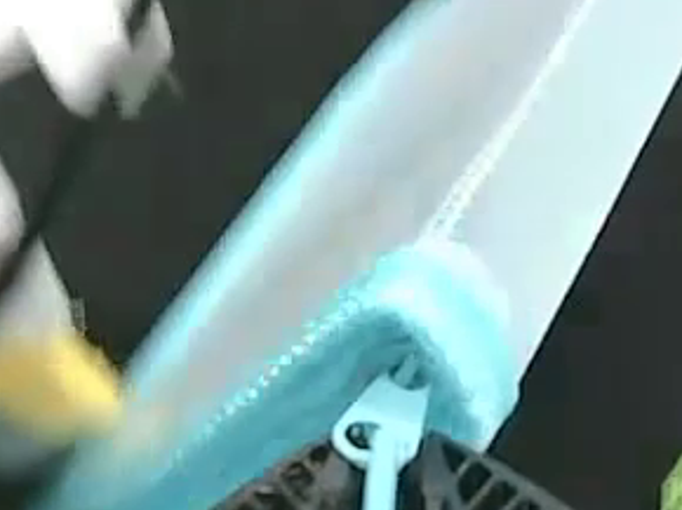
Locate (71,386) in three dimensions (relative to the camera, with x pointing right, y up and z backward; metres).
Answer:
(-0.044, -0.022, -0.183)

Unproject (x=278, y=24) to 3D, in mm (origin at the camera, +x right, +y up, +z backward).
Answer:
(-17, 66, -316)

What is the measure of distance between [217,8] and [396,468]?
8.39 inches

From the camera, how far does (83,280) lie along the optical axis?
25.8 centimetres

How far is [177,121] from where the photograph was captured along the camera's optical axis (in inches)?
11.31

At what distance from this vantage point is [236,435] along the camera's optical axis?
6.56 inches

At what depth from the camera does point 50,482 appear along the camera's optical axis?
232mm

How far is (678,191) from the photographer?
1.128 feet

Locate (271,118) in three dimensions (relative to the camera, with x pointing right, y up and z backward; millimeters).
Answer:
(-19, 37, -299)

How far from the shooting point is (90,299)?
0.840 feet

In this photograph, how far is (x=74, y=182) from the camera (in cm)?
26.9

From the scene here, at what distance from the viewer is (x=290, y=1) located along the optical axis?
0.323 m

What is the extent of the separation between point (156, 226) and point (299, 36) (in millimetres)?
80

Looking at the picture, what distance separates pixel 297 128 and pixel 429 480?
7.64 inches

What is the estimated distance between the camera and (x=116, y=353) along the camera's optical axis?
0.827 feet
